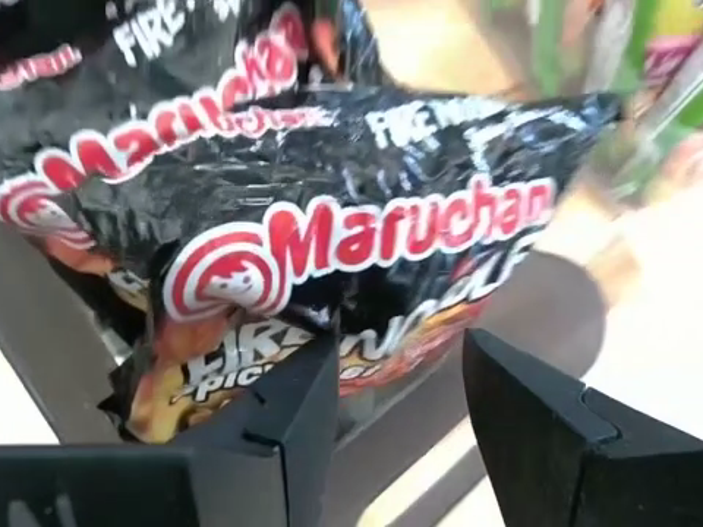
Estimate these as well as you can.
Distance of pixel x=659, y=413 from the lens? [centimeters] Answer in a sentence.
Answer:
Pixel x=659, y=413 sits 23.8 centimeters from the camera.
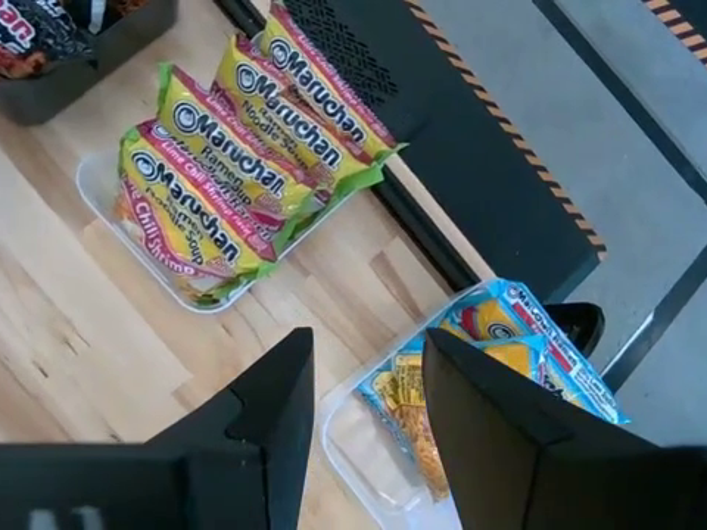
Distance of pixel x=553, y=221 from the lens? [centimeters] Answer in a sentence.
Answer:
Pixel x=553, y=221 sits 144.4 centimeters from the camera.
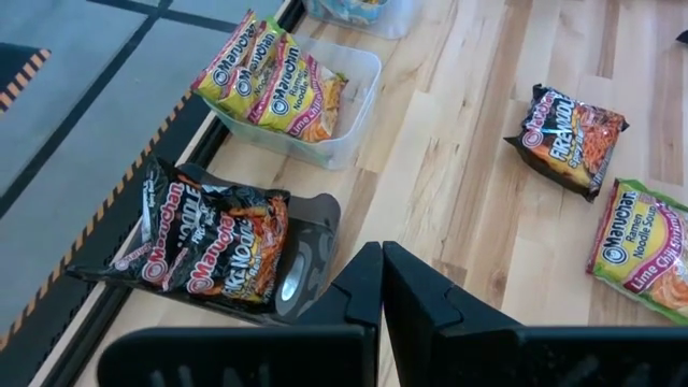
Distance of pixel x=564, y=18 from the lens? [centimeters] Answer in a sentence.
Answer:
Pixel x=564, y=18 sits 56.1 centimeters from the camera.
